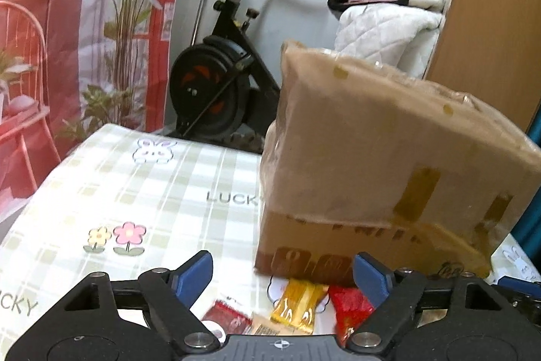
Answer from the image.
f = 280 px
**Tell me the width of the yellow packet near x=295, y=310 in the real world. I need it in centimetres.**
approx. 3.7 centimetres

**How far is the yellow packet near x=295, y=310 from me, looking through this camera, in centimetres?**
approx. 26.9 centimetres

